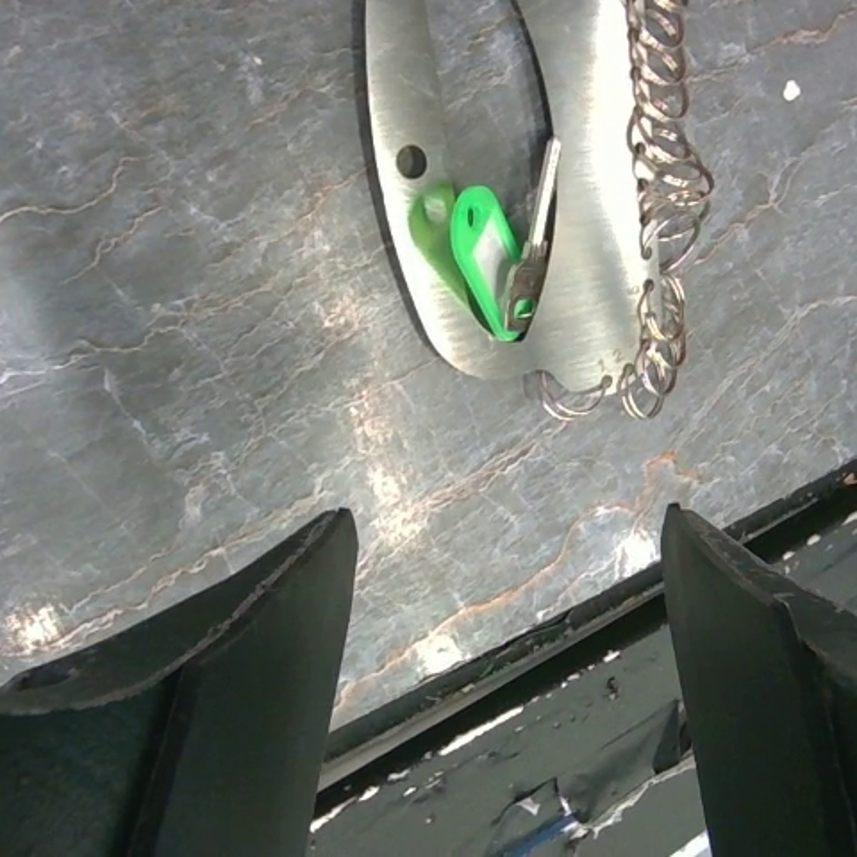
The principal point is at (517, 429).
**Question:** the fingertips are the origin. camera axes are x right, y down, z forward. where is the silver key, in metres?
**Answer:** (0.005, -0.063, 0.068)

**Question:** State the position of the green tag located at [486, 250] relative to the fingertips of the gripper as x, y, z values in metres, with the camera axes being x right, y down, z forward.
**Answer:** (-0.006, -0.065, 0.051)

